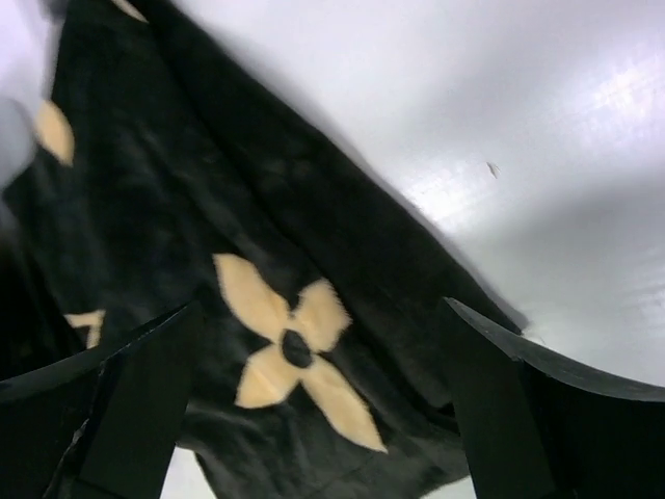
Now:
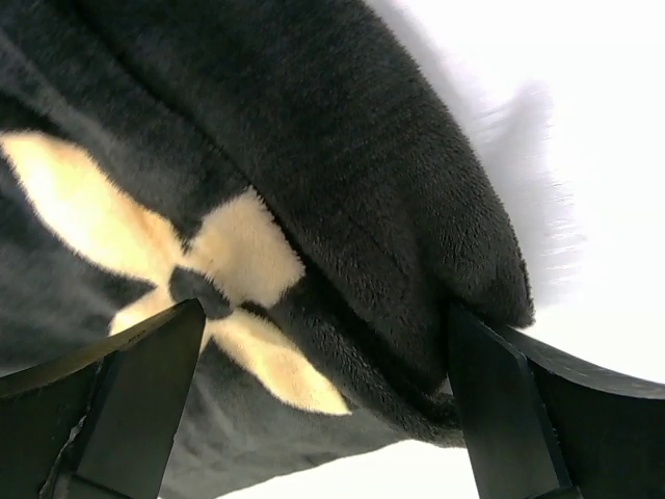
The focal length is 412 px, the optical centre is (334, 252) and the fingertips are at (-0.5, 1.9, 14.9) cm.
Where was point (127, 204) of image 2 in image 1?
[266, 291]
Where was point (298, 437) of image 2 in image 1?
[350, 472]
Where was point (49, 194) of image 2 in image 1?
[231, 284]
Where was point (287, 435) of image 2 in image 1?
[342, 470]
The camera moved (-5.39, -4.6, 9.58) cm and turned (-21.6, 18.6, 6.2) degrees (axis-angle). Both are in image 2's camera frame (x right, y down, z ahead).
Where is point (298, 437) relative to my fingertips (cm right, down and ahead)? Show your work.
Same point in image 1: (350, 472)
Lens distortion: small
Corrected for the turn = (350, 472) rotated by (21.6, -18.6, -6.2) degrees = (232, 306)
Disparity in y = 306 - 437 = -131 px
Pixels from centre = 306 - 252 = 54 px
Depth = (focal length × move down - pixels from centre × move ahead) / disparity = (412 × (-4.6) - 54 × 9.58) / (-131) = (-1895.2 - 517.32) / (-131) = -2412.52 / (-131) = 18.4 cm
Right of the camera = (x - centre x) × depth / focal length = (298 - 334) × 18.4 / 412 = -1.6 cm
Down from the camera = (y - centre y) × depth / focal length = (437 - 252) × 18.4 / 412 = 8.3 cm
From the fingertips = (right, down, depth) - fingertips = (-1.6, 8.3, 18.4) - (-0.5, 1.9, 14.9) = (-1.1, 6.4, 3.5) cm
Between the fingers? no
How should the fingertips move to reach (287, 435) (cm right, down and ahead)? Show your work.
Same point in image 1: (342, 470)
Lens distortion: small
Corrected for the turn = (342, 470) rotated by (21.6, -18.6, -6.2) degrees = (224, 306)
Disparity in y = 306 - 435 = -129 px
Pixels from centre = 306 - 252 = 54 px
Depth = (focal length × move down - pixels from centre × move ahead) / disparity = (412 × (-4.6) - 54 × 9.58) / (-129) = (-1895.2 - 517.32) / (-129) = -2412.52 / (-129) = 18.7 cm
Right of the camera = (x - centre x) × depth / focal length = (287 - 334) × 18.7 / 412 = -2.1 cm
Down from the camera = (y - centre y) × depth / focal length = (435 - 252) × 18.7 / 412 = 8.3 cm
From the fingertips = (right, down, depth) - fingertips = (-2.1, 8.3, 18.7) - (-0.5, 1.9, 14.9) = (-1.6, 6.4, 3.8) cm
Between the fingers? no
